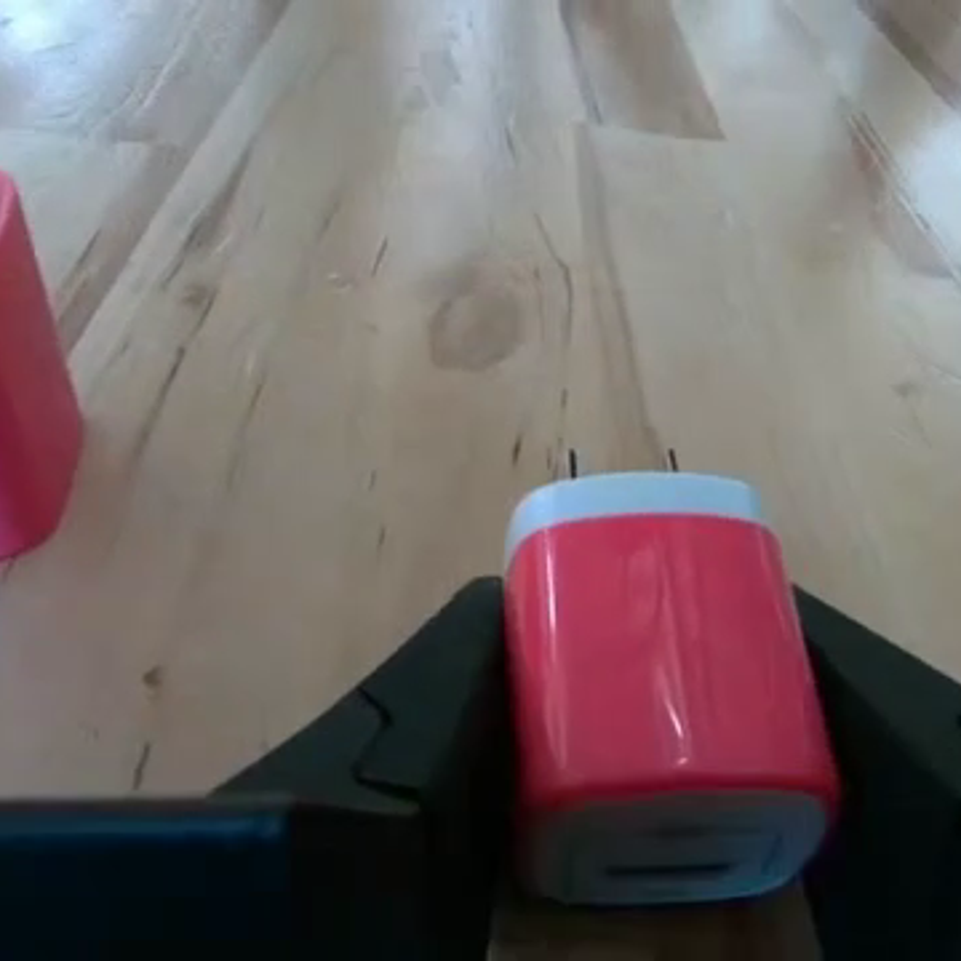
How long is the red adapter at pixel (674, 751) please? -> 0.043 m
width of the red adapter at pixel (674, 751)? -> 0.026 m
